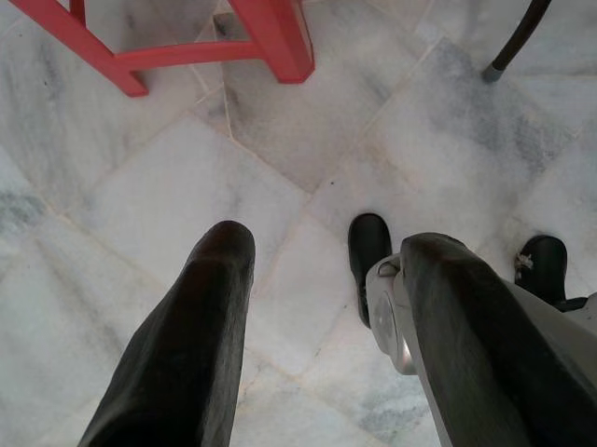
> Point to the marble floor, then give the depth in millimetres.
(139, 214), 676 mm
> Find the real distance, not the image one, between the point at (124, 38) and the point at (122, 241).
357 mm
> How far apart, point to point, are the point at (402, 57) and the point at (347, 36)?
97 mm
